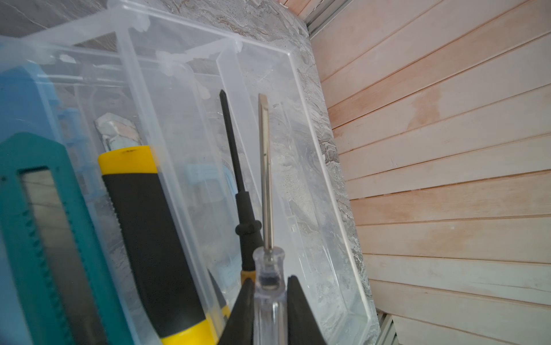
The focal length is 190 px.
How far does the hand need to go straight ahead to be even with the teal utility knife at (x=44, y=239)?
7 millimeters
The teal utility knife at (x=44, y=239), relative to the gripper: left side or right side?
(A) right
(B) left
(B) left
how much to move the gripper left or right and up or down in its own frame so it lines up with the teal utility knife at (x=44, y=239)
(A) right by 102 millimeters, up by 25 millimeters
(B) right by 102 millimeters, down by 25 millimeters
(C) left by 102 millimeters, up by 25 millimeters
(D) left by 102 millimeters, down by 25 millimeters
(C) left by 102 millimeters, up by 25 millimeters
